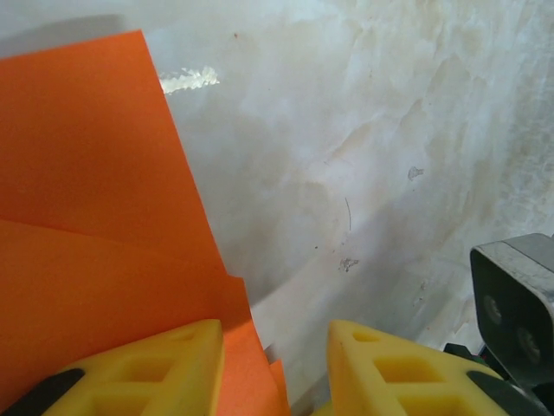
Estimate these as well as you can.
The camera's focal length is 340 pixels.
<question>Need depth of the spot at pixel x=397, y=239 from the camera.</question>
<answer>0.153 meters</answer>
<question>Where along the depth axis is the spot at pixel x=424, y=259, counting from the camera?</question>
<answer>0.178 meters</answer>
<question>Compare the depth of the spot at pixel x=123, y=183 and the spot at pixel x=272, y=340; which is closer to the camera?</question>
<answer>The spot at pixel x=123, y=183</answer>
